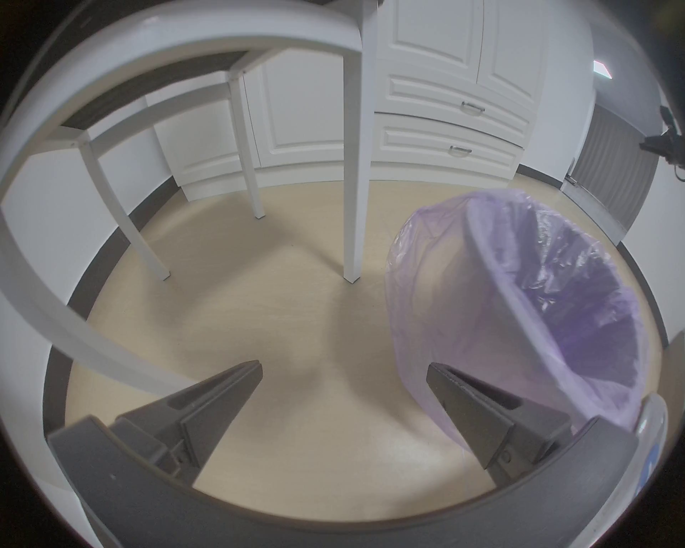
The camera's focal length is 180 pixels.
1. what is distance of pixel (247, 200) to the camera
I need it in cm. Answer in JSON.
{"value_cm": 61.5}
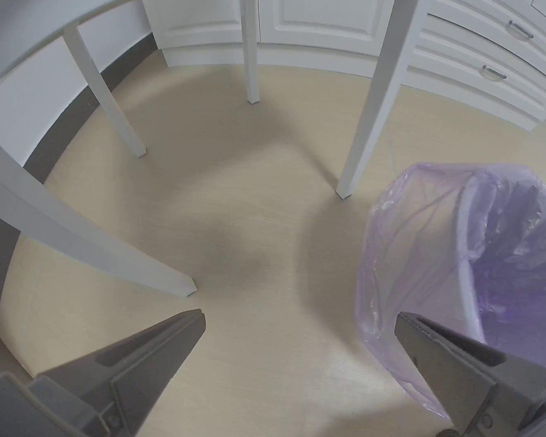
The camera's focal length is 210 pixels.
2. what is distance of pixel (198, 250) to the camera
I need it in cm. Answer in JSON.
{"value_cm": 37.5}
